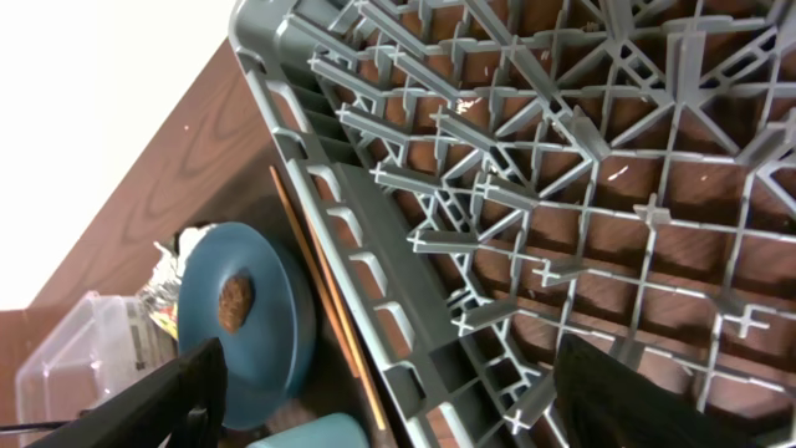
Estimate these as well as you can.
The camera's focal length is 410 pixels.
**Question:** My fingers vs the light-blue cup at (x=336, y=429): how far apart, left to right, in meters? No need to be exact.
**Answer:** From here, 0.05 meters left.

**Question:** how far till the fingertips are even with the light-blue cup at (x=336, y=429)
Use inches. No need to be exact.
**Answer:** The light-blue cup at (x=336, y=429) is 7 inches ahead.

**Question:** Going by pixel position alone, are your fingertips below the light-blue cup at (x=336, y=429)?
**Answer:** No.

